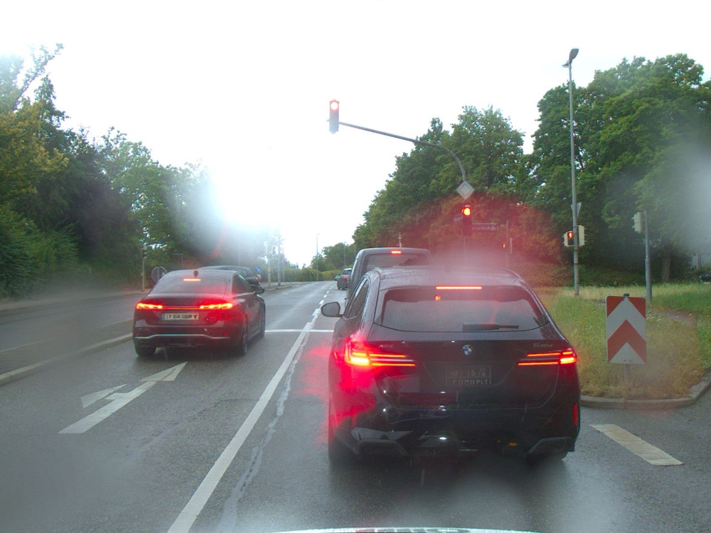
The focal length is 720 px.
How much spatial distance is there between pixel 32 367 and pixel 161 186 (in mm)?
64263

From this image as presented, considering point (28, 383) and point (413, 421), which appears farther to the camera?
point (28, 383)

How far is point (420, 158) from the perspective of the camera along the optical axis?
2723 inches

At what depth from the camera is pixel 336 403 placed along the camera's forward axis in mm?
4848

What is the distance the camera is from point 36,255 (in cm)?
3369

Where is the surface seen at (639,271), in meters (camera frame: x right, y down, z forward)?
(20.10, 0.30, 50.25)

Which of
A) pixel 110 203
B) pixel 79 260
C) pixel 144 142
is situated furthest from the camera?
pixel 144 142

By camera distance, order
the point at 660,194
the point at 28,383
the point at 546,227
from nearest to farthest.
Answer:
the point at 28,383 < the point at 660,194 < the point at 546,227

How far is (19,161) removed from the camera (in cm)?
3012

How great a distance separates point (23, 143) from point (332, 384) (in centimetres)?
2746

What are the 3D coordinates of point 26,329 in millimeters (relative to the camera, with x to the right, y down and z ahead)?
(-8275, 1519, 18328)

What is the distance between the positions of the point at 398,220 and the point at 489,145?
1069 centimetres

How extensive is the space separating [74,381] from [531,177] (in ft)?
156

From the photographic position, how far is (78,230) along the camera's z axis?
4060 centimetres

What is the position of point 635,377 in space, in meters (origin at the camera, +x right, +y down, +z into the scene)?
(1.89, 0.71, 4.79)

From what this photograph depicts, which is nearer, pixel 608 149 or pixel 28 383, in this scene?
pixel 28 383

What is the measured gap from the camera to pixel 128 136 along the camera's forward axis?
74.8 m

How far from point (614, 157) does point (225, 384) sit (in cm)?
4452

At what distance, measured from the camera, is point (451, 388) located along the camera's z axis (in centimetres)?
480

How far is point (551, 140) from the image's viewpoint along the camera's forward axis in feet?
166

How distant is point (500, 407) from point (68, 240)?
1432 inches

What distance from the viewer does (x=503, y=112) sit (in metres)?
60.7

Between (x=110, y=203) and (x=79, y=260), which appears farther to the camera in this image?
(x=110, y=203)
